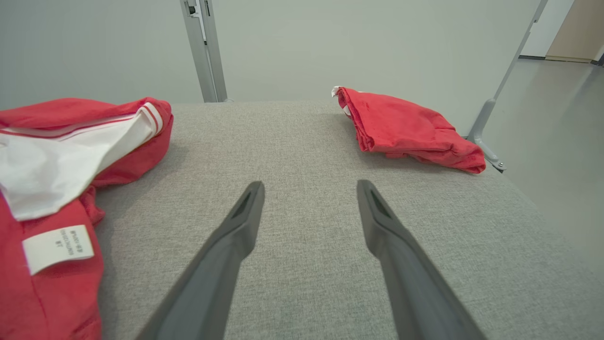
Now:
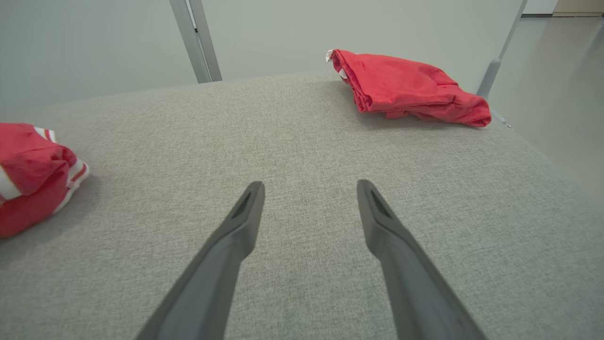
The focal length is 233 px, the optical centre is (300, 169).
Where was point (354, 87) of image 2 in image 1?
[357, 125]
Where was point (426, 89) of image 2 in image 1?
[425, 132]
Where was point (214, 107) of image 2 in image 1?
[220, 132]
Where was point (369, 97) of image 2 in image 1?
[371, 138]
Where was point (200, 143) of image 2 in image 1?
[204, 168]
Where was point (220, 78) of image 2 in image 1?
[226, 99]
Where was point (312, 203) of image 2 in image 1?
[310, 242]
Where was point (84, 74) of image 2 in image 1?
[90, 80]
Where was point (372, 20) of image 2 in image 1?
[376, 55]
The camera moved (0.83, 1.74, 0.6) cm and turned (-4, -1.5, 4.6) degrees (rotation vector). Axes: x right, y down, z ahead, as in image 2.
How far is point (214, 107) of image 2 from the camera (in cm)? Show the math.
Same point in image 1: (220, 132)
Lens distortion: small
Without the rotation = (220, 132) rotated by (4, 1.5, -4.6) degrees = (222, 122)
Parallax in y = 122 − 107 = 15 px
Pixels from centre = 122 − 169 = -47 px
Depth = (focal length × move down − pixels from centre × move ahead) ÷ parallax = (233 × 1.74 − (-47) × 0.6) ÷ 15 = (405.42 − (-28.2)) ÷ 15 = 433.62 ÷ 15 = 28.9 cm
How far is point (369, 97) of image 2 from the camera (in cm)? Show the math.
Same point in image 1: (371, 138)
Lens distortion: small
Without the rotation = (371, 138) rotated by (4, 1.5, -4.6) degrees = (375, 115)
Parallax in y = 115 − 97 = 18 px
Pixels from centre = 115 − 169 = -54 px
Depth = (focal length × move down − pixels from centre × move ahead) ÷ parallax = (233 × 1.74 − (-54) × 0.6) ÷ 18 = (405.42 − (-32.4)) ÷ 18 = 437.82 ÷ 18 = 24.3 cm
